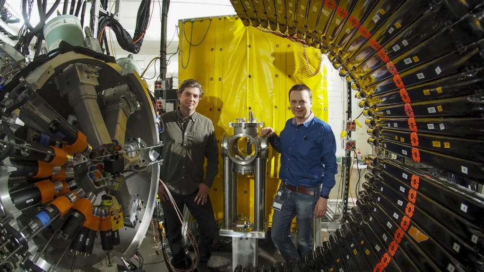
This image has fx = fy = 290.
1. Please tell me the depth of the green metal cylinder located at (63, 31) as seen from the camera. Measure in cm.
Roughly 154 cm.
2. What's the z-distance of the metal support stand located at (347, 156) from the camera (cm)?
Roughly 256 cm.
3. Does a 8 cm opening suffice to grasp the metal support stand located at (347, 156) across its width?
Yes.
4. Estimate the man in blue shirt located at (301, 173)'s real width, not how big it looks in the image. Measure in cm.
Roughly 39 cm.
